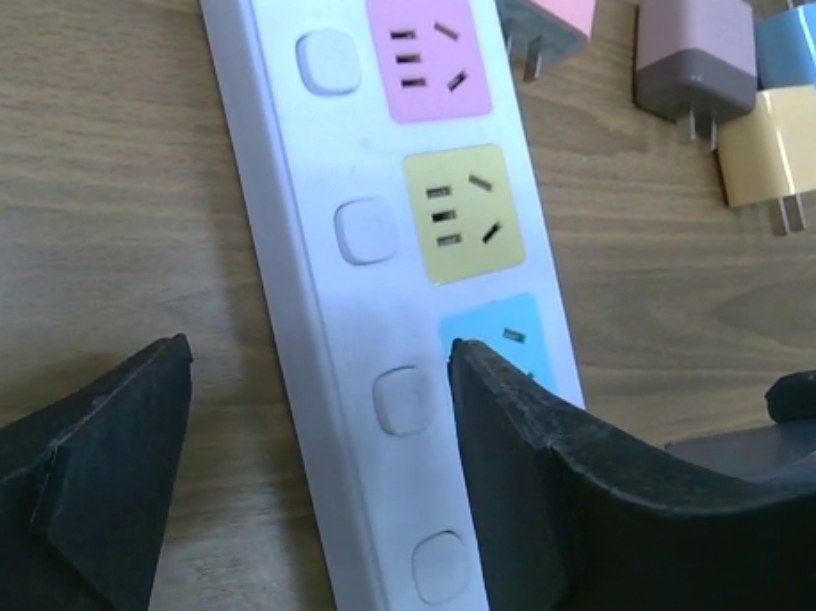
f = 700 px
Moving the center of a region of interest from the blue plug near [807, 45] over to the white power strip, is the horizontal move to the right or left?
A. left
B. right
A

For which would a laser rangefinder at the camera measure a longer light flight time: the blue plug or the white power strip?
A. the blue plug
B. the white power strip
A

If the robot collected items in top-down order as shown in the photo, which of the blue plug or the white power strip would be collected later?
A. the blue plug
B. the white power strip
B

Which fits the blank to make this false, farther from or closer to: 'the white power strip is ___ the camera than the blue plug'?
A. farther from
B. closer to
A

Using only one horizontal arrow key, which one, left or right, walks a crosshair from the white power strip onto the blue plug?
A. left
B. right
B

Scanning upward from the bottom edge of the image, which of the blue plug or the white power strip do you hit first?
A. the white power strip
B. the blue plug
A

